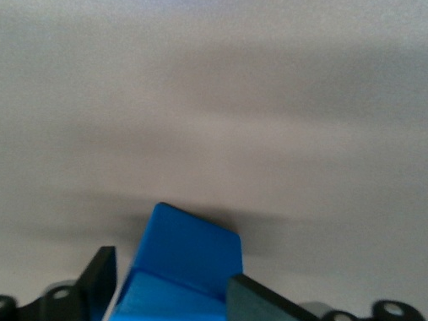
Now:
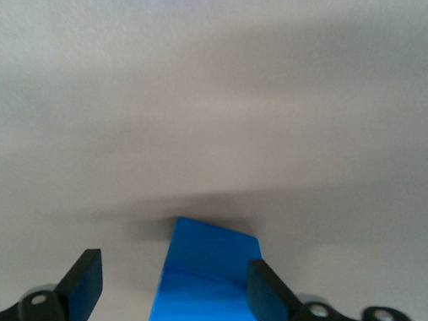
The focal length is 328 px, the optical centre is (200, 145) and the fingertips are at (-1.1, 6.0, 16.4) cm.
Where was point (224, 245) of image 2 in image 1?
[205, 242]
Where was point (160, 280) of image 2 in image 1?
[126, 280]
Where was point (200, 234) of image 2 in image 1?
[180, 226]
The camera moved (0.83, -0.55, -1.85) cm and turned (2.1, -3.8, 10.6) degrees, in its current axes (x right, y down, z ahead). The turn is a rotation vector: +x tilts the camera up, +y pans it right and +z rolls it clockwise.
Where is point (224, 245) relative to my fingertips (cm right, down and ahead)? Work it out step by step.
In image 1: (205, 242)
Lens distortion: small
Without the rotation = (205, 242) rotated by (-2.1, 3.8, -10.6) degrees = (246, 251)
Parallax in x = 246 - 224 = 22 px
Pixels from centre = 246 - 200 = 46 px
Depth = (focal length * move right - pixels from centre * move ahead) / parallax = (328 * 0.83 - 46 * (-1.85)) / 22 = (272.24 - (-85.1)) / 22 = 357.34 / 22 = 16.2 cm
Right of the camera = (x - centre x) * depth / focal length = (224 - 200) * 16.2 / 328 = 1.2 cm
Down from the camera = (y - centre y) * depth / focal length = (245 - 145) * 16.2 / 328 = 4.9 cm
From the fingertips = (right, down, depth) - fingertips = (1.2, 4.9, 16.2) - (-1.1, 6.0, 16.4) = (2.3, -1.1, -0.2) cm
Between the fingers? maybe
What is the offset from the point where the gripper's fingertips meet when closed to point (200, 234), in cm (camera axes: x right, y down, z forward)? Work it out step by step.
In image 1: (180, 226)
Lens distortion: small
Without the rotation = (180, 226) rotated by (-2.1, 3.8, -10.6) degrees = (218, 239)
Parallax in x = 218 - 200 = 18 px
Pixels from centre = 218 - 200 = 18 px
Depth = (focal length * move right - pixels from centre * move ahead) / parallax = (328 * 0.83 - 18 * (-1.85)) / 18 = (272.24 - (-33.3)) / 18 = 305.54 / 18 = 17.0 cm
Right of the camera = (x - centre x) * depth / focal length = (200 - 200) * 17.0 / 328 = 0.0 cm
Down from the camera = (y - centre y) * depth / focal length = (234 - 145) * 17.0 / 328 = 4.6 cm
From the fingertips = (right, down, depth) - fingertips = (0.0, 4.6, 17.0) - (-1.1, 6.0, 16.4) = (1.1, -1.4, 0.6) cm
Between the fingers? maybe
